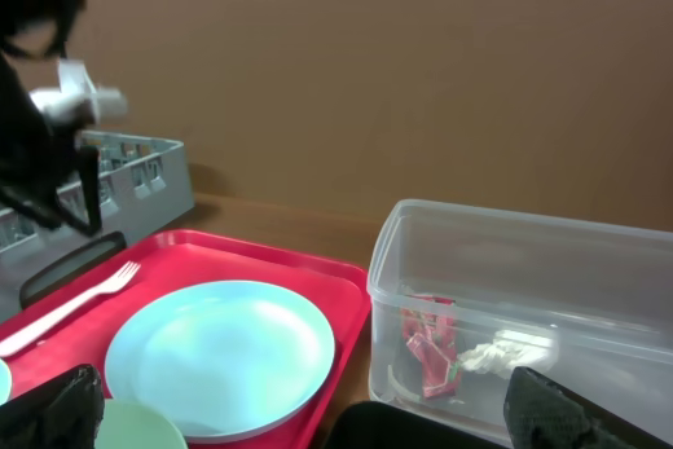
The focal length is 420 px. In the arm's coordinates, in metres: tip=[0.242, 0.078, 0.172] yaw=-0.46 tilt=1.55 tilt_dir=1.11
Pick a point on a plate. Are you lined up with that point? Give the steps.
Plate: at (220, 355)
Spot straight below the gripper: below the picture
Offset right in the picture ≈ -0.069 m
Offset up in the picture ≈ 0.208 m
Picture right, in the arm's axes = (cos(yaw), sin(yaw)) = (cos(-0.46), sin(-0.46)) = (0.896, -0.444)
Picture up, in the arm's axes = (-sin(yaw), cos(yaw)) = (0.444, 0.896)
Move = offset right · picture right + offset up · picture up = -0.069 · (0.896, -0.444) + 0.208 · (0.444, 0.896) = (0.031, 0.217) m
Target = tip + move = (0.242, 0.078) + (0.031, 0.217) = (0.273, 0.295) m
Distance to move = √(0.031² + 0.217²) = 0.219 m
Lined up (within 0.02 m)? 0.219 ≥ 0.02, so no
